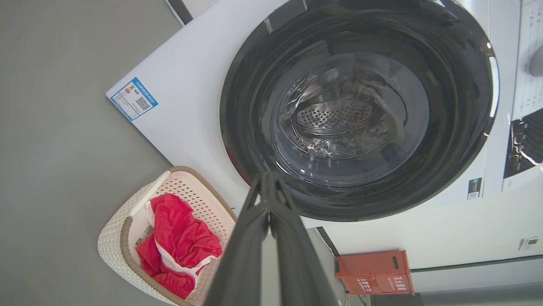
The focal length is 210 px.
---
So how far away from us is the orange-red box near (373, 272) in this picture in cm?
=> 167.7 cm
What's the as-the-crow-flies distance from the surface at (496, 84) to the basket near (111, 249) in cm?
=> 72.7 cm
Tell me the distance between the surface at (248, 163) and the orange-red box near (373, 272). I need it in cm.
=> 171.3 cm
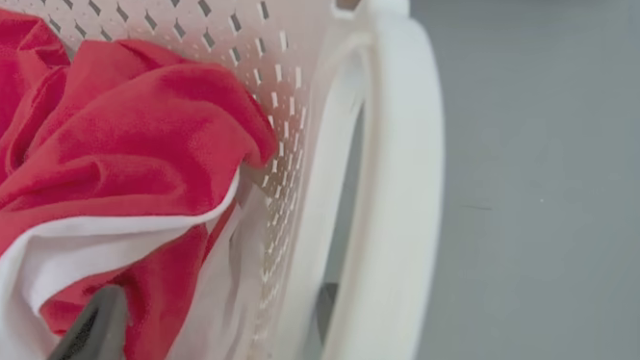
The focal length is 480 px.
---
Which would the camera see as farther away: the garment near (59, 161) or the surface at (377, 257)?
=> the garment near (59, 161)
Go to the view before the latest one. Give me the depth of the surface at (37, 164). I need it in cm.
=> 36.5 cm
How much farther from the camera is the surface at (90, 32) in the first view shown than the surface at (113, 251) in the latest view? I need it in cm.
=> 41.8 cm
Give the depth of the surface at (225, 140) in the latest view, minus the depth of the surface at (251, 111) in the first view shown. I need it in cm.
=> -31.4 cm
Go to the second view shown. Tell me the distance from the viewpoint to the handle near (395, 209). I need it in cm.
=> 6.2 cm
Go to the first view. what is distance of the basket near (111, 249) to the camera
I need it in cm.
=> 38.2 cm
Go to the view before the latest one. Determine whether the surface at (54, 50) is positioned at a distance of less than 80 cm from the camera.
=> yes
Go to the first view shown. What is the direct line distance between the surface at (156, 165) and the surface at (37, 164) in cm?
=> 24.8 cm
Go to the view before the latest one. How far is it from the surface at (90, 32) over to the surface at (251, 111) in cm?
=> 50.8 cm
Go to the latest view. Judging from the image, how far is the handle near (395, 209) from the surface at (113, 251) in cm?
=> 8.5 cm
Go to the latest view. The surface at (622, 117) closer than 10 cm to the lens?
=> no
